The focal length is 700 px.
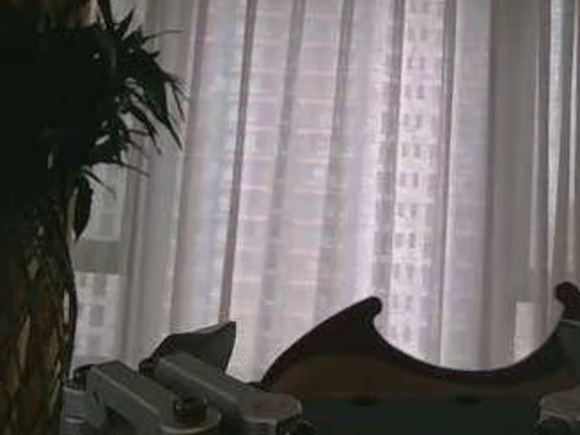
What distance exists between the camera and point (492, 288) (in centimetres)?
247.4

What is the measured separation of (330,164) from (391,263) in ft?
1.392

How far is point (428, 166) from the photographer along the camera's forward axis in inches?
99.65

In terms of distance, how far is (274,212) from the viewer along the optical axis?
2.582 m

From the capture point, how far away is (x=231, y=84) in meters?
2.639

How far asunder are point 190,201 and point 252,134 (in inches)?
13.23

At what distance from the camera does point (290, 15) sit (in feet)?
8.635

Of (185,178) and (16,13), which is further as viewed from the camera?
(185,178)

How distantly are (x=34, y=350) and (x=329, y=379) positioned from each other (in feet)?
3.361

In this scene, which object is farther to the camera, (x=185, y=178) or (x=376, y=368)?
(x=185, y=178)

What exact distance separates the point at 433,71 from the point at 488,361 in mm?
1070

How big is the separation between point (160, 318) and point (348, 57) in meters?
1.181

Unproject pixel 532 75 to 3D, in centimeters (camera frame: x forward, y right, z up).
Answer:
(251.4, 91.0, 53.2)

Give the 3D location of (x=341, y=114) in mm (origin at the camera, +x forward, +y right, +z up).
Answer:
(2581, 195, 385)

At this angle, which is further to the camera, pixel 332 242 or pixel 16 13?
pixel 332 242

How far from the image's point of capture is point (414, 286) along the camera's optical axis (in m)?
2.505

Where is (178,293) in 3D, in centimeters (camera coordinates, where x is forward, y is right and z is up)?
(260.2, -39.5, -27.0)

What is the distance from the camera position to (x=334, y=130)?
2.579m

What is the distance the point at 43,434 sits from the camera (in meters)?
1.961

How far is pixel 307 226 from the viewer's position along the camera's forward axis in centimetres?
256.4

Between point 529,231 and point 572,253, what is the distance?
0.174 m
